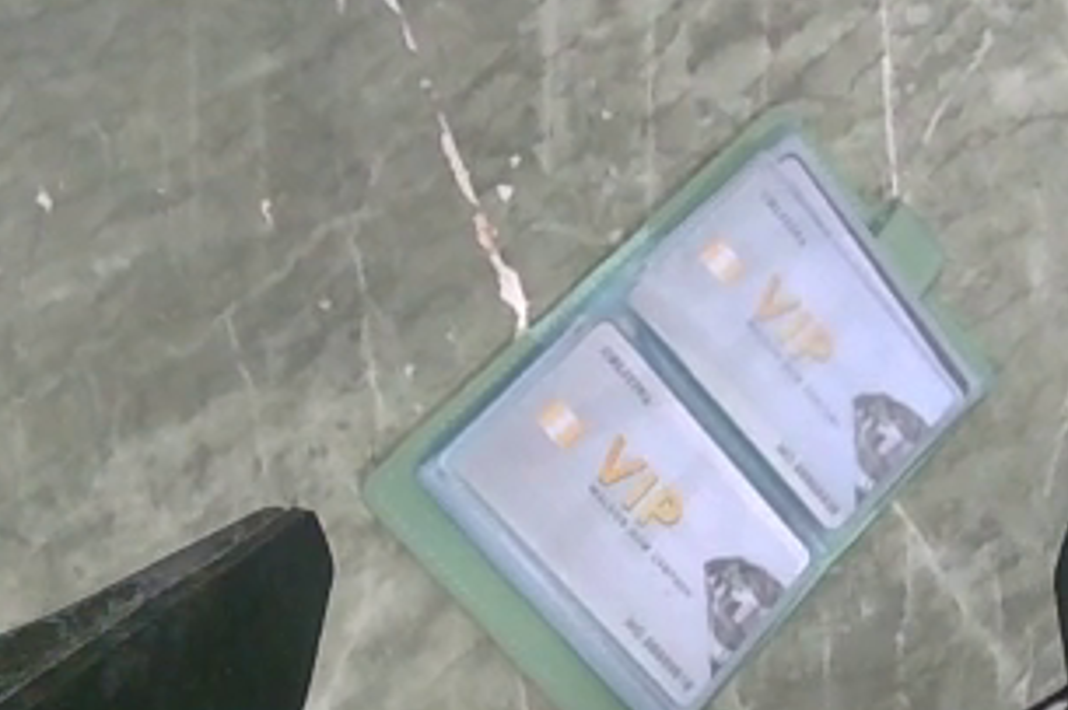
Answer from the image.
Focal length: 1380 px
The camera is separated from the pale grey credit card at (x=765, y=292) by 0.364 m.
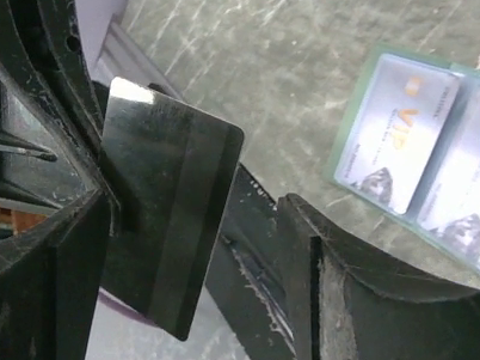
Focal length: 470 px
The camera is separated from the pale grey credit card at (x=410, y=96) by 0.289 m.
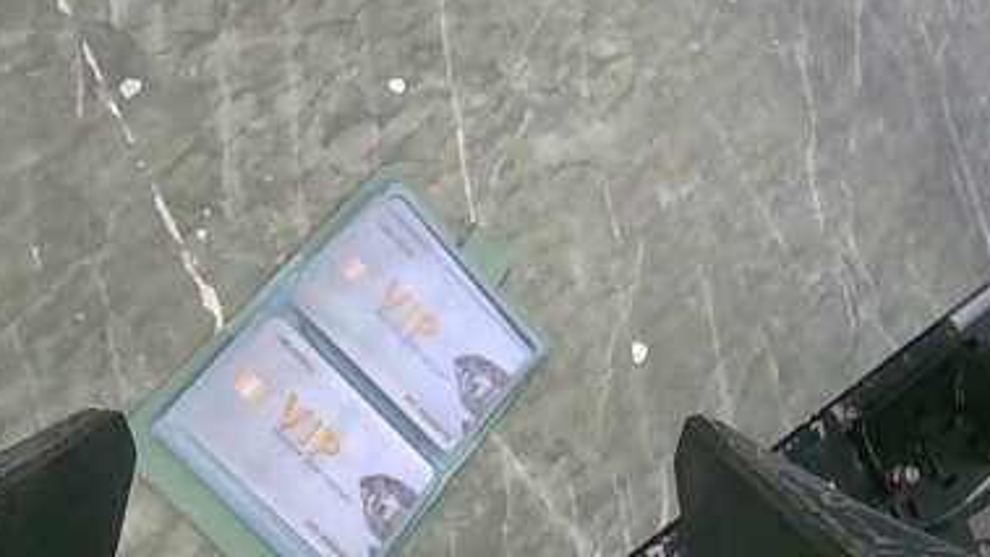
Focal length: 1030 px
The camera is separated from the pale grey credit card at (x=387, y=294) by 0.394 m.
